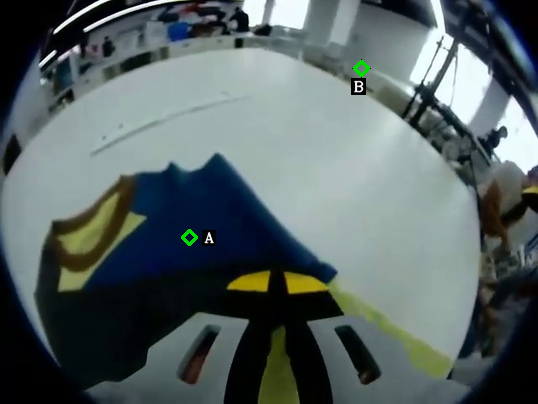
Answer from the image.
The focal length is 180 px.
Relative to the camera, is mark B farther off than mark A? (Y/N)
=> Y
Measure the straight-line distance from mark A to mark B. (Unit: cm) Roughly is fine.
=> 511 cm
